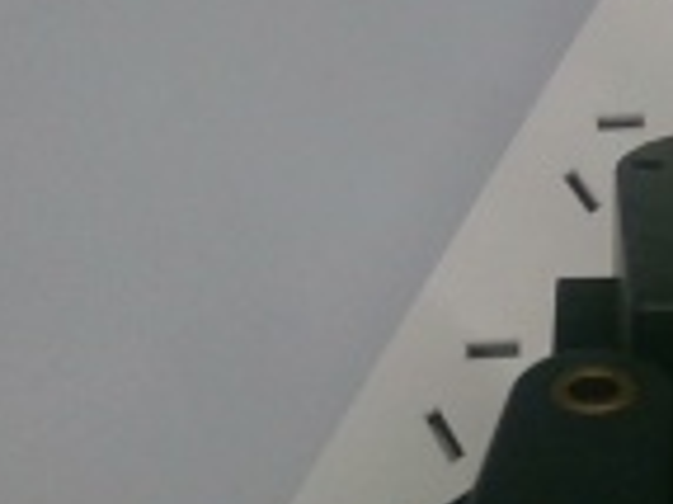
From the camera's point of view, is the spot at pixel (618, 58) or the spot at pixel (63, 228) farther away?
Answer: The spot at pixel (63, 228).
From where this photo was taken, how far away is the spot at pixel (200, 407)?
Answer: 18.6 cm.
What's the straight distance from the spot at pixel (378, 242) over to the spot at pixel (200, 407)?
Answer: 4.1 cm.
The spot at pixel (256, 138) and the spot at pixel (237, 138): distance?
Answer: 0.4 cm.
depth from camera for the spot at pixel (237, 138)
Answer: 20.5 cm.
